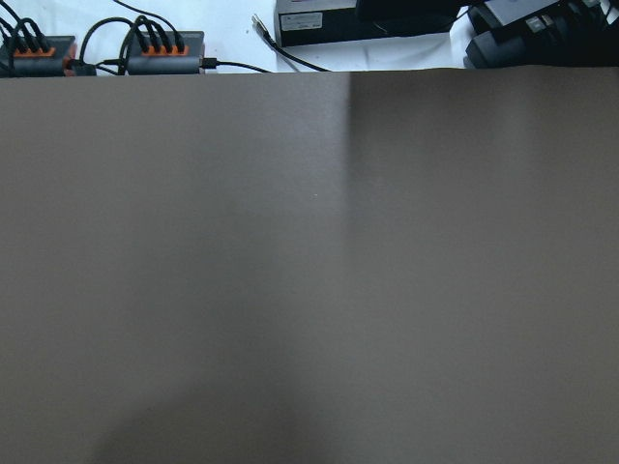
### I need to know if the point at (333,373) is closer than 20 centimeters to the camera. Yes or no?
no

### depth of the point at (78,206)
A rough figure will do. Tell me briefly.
I'd estimate 45 centimeters.

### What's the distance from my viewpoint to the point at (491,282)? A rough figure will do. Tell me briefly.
Depth: 44 centimeters.

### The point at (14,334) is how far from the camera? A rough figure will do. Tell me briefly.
The depth is 43 centimeters.

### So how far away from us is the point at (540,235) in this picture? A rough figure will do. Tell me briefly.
I'd say 44 centimeters.

